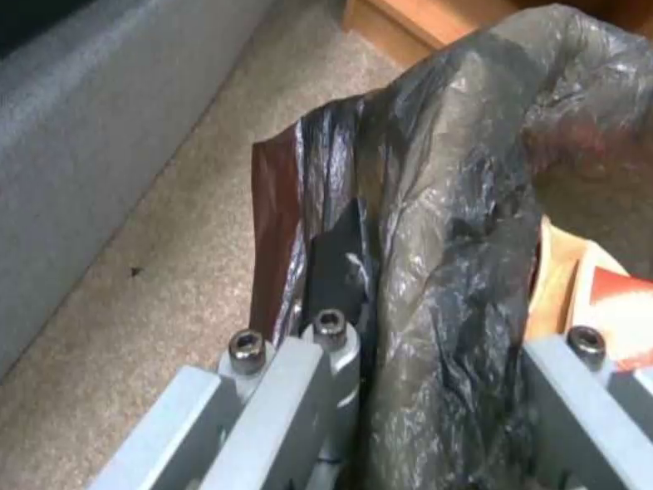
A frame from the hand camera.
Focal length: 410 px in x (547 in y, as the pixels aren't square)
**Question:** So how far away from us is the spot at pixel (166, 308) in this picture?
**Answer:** 0.390 m

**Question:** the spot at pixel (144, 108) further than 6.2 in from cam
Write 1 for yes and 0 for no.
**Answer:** 1

